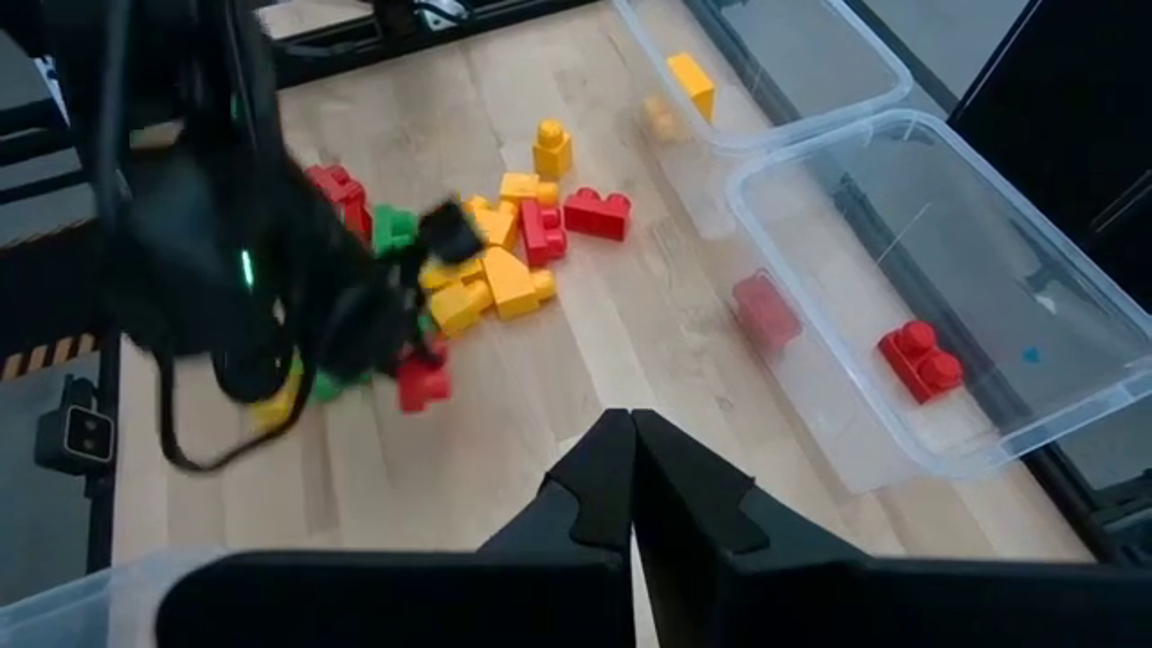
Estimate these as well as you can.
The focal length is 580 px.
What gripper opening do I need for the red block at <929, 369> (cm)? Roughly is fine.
4 centimeters
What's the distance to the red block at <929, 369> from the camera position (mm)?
473 millimeters
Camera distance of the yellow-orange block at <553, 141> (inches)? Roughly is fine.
24 inches
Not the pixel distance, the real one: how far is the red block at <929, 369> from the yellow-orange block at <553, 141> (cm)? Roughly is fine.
41 centimeters
